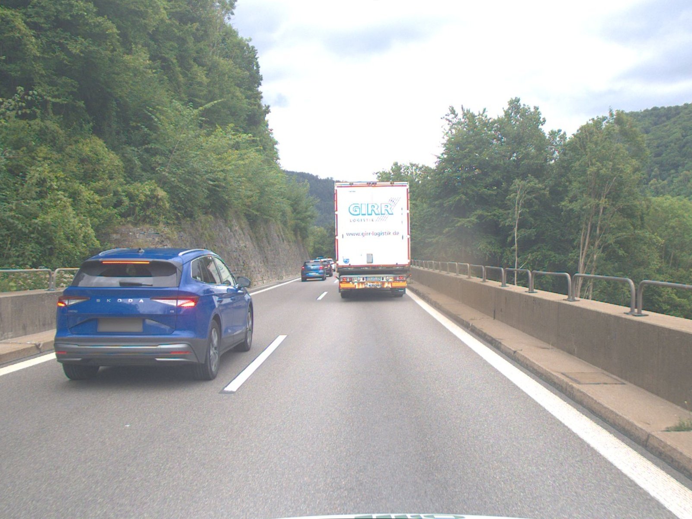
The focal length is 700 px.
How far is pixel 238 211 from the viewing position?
42.3 meters

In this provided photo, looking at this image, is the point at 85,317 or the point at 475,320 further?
the point at 475,320

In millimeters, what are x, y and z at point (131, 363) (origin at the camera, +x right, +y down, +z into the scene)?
(-2110, 973, 6974)

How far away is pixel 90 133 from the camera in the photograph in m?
25.1

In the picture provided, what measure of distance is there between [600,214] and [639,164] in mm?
6604

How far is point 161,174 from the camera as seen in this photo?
2670cm

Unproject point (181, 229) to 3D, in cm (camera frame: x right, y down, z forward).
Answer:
(-648, -113, 2786)

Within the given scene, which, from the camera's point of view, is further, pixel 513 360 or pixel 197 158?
pixel 197 158

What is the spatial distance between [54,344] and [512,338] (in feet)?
24.6

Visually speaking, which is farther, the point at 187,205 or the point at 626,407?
the point at 187,205

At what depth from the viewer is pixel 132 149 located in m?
26.3

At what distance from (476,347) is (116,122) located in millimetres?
21855

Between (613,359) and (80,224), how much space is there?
722 inches

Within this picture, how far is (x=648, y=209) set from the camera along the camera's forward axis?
238 ft

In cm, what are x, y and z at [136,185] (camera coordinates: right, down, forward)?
(-759, -256, 2565)

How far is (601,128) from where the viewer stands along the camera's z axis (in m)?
67.0

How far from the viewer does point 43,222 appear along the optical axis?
20278mm

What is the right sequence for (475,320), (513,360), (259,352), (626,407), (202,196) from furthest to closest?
1. (202,196)
2. (475,320)
3. (259,352)
4. (513,360)
5. (626,407)

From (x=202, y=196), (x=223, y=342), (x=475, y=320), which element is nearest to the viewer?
(x=223, y=342)

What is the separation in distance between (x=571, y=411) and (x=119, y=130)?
26.0m

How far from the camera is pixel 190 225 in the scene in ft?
97.3

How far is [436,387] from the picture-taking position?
26.9ft

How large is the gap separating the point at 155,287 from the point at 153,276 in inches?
4.8
